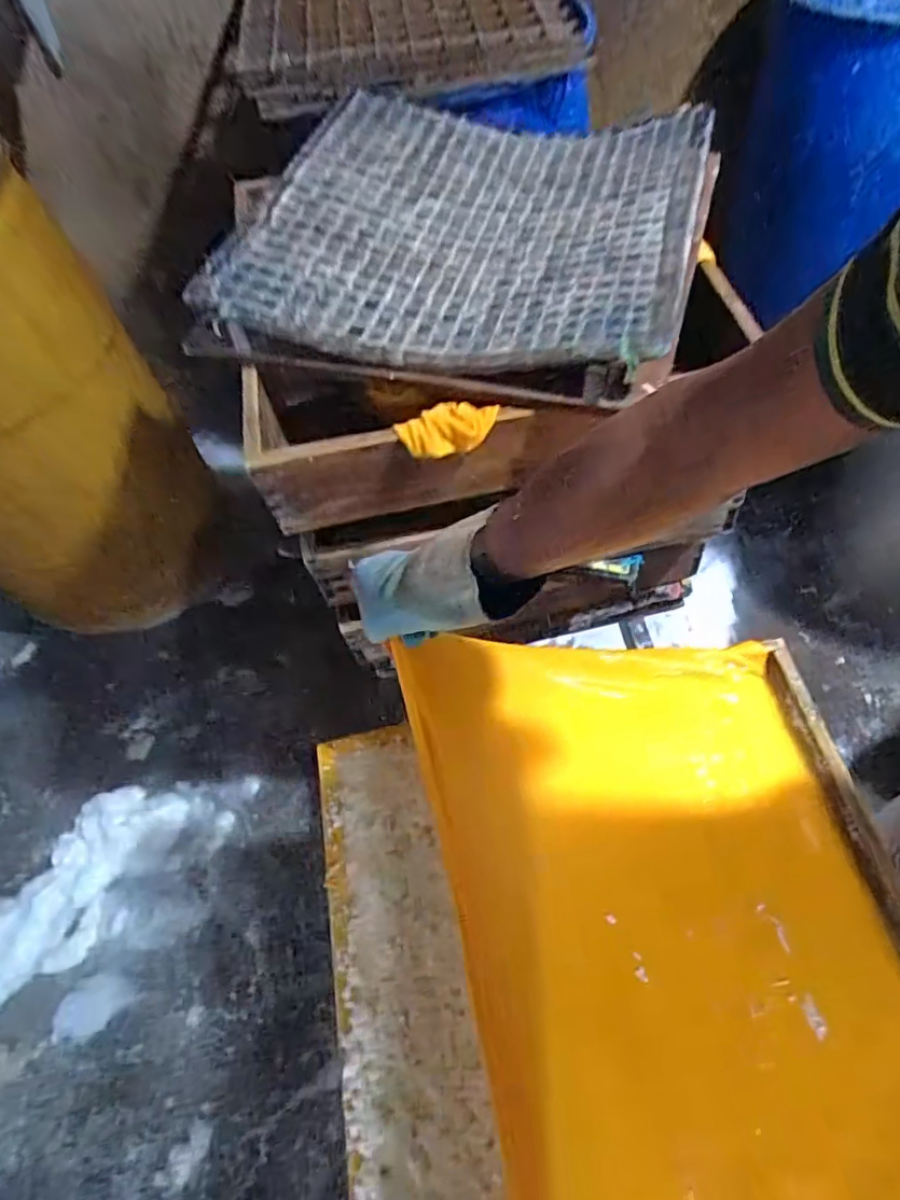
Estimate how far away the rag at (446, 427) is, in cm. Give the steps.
Opposite edges: (393, 431), (500, 410)
True span ≈ 10.9 cm
Apparent span = sqrt((500 - 393)^2 + (431 - 410)^2) = 109 px
Focal length ≈ 640 px
Depth = focal length * true span / apparent span = 640 * 10.9 / 109 = 64.0 cm
